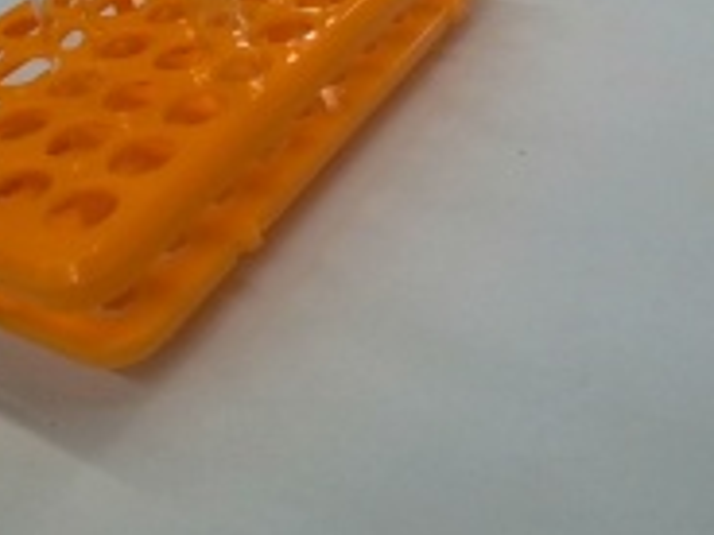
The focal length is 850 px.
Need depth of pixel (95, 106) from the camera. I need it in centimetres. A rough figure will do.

~23 centimetres

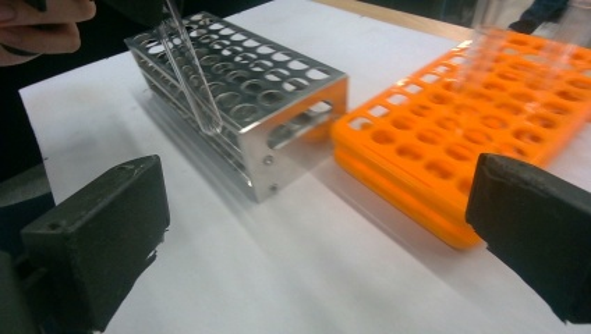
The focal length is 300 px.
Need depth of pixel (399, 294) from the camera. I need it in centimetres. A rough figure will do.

~19 centimetres

